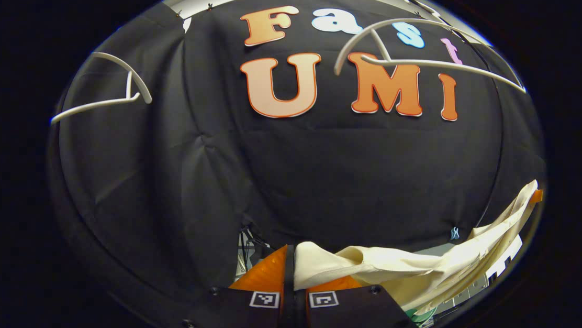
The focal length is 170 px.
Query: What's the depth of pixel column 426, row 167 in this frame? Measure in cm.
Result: 61.0 cm
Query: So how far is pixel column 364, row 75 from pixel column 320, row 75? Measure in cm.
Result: 18.7 cm
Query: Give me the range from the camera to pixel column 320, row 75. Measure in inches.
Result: 23.4 in
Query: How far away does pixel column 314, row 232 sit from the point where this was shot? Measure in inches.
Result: 36.1 in
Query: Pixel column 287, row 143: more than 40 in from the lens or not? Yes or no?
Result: no
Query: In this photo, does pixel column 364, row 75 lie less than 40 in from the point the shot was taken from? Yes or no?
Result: yes
